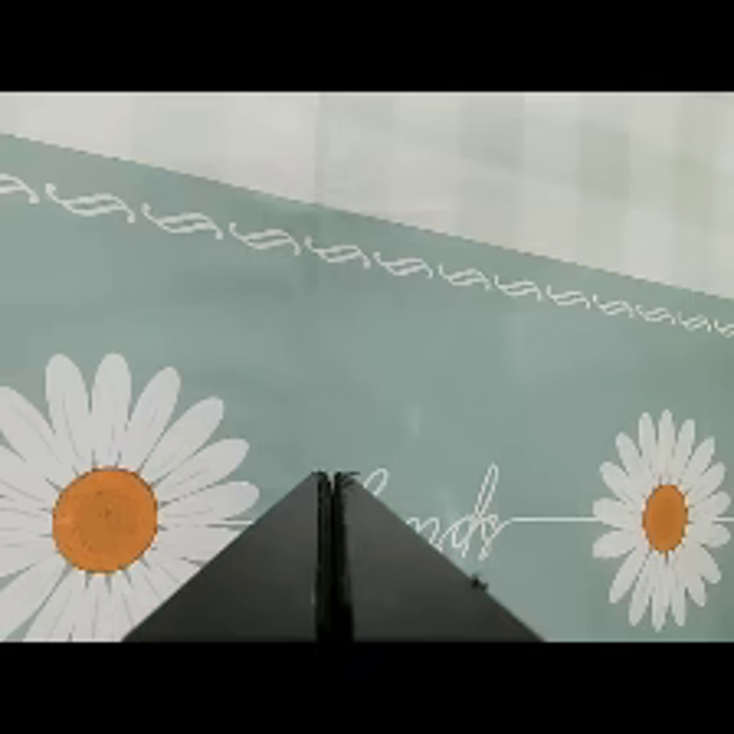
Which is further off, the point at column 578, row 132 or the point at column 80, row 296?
point at column 578, row 132
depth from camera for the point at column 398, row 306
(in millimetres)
346
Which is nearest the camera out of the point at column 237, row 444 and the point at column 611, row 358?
point at column 237, row 444
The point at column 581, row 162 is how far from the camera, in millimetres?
397
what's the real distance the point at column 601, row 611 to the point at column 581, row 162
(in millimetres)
231
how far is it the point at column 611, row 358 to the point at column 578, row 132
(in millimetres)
117
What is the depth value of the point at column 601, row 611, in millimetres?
409
